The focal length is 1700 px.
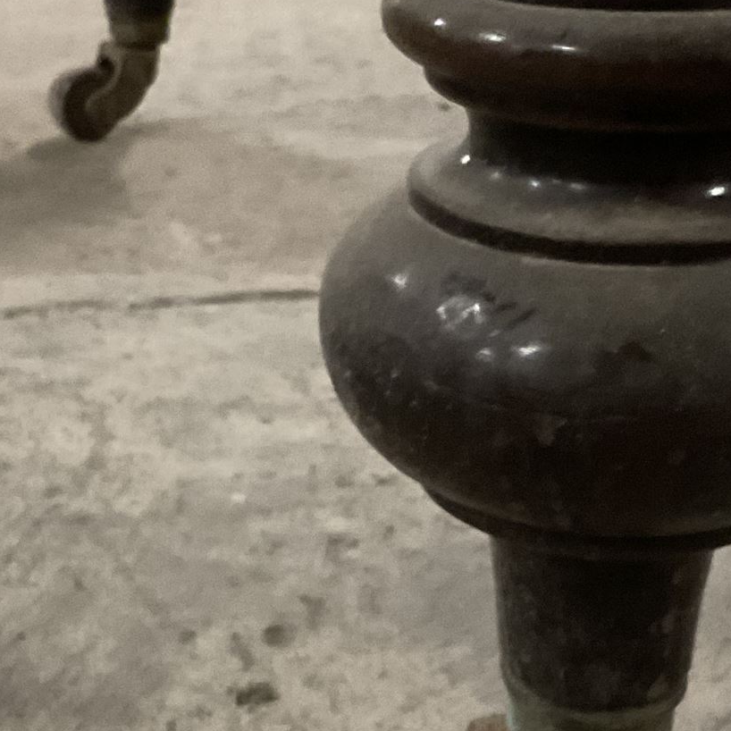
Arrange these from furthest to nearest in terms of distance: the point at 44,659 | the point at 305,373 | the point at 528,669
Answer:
1. the point at 305,373
2. the point at 44,659
3. the point at 528,669

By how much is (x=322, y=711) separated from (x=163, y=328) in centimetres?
46

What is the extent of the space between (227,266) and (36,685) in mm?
538

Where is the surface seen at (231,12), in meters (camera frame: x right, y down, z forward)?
(-0.16, -0.41, 2.02)

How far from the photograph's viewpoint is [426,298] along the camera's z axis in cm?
46

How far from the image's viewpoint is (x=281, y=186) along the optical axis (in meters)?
1.43

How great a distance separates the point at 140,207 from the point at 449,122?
0.37 meters

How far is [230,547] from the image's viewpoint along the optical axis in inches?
35.4

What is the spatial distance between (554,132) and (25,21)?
1.61 m

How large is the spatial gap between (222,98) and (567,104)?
1.28 meters

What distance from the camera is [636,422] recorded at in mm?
432

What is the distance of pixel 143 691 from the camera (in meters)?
0.78

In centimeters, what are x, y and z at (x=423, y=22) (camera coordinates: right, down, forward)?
(2, -9, 45)

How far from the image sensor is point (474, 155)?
0.48 m

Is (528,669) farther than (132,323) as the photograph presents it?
No

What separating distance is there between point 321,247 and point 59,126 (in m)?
0.34

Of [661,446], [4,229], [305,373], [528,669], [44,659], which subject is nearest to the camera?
[661,446]

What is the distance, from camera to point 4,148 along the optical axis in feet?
4.97

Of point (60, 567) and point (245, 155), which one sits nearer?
point (60, 567)

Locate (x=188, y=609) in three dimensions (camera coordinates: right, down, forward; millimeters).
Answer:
(-88, 121, 841)

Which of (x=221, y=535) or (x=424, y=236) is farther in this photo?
(x=221, y=535)

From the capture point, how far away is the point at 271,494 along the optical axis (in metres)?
0.95

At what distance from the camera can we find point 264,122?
1600 millimetres
